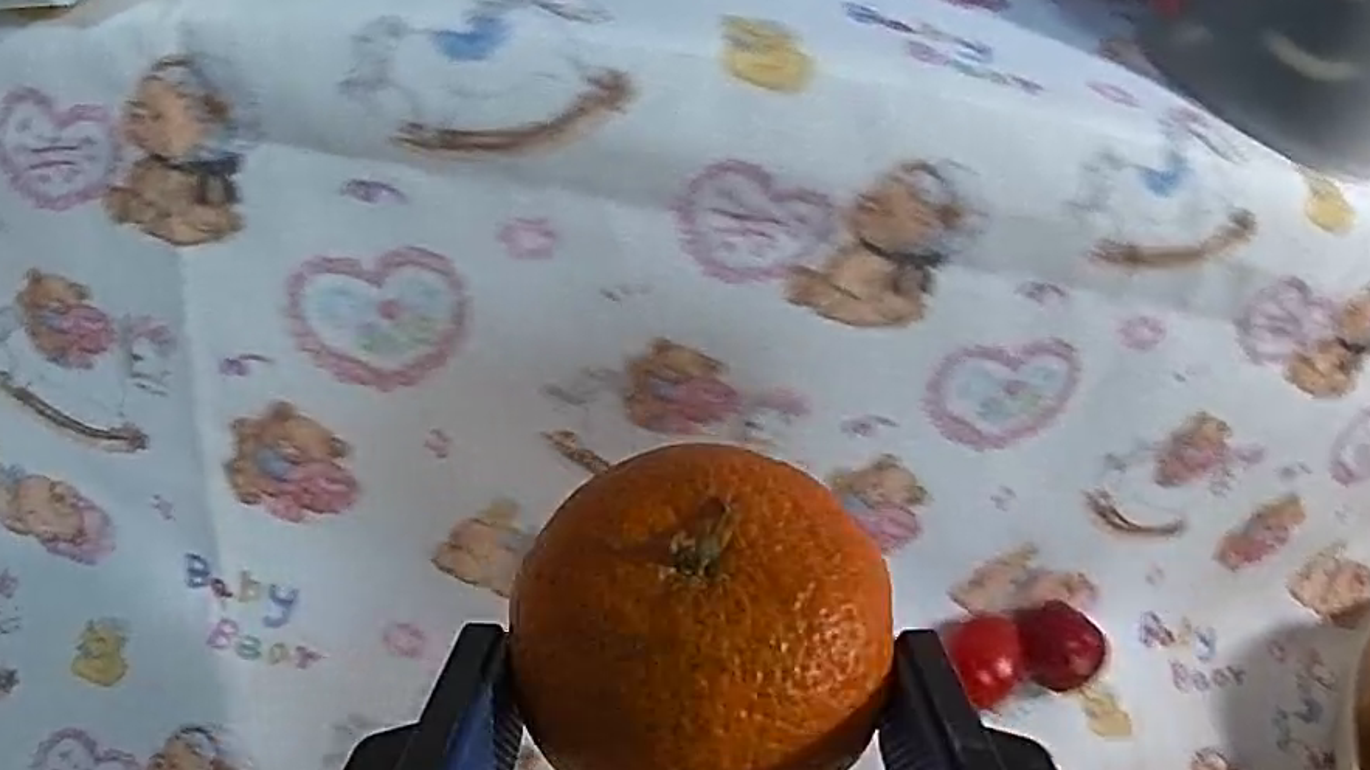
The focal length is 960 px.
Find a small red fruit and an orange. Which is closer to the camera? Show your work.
Small red fruit: pixel (1062, 638), depth ≈ 23.0 cm
Orange: pixel (698, 617), depth ≈ 10.2 cm
Depths: 10.2 < 23.0
Closer: orange
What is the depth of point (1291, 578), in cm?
26.6
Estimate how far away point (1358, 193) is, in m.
0.180
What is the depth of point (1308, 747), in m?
0.236
